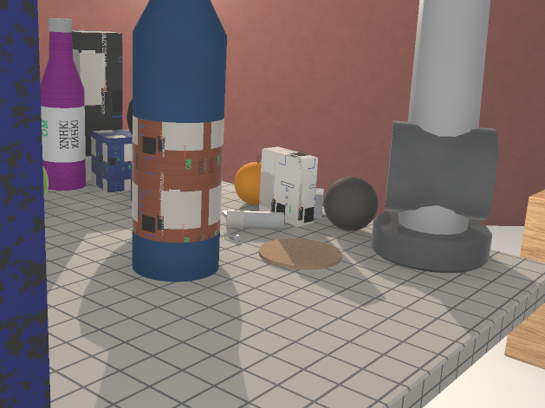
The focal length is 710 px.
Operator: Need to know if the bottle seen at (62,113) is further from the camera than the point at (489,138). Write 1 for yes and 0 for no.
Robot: 1
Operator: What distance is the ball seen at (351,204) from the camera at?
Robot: About 840 millimetres
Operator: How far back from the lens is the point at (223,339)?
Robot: About 573 millimetres
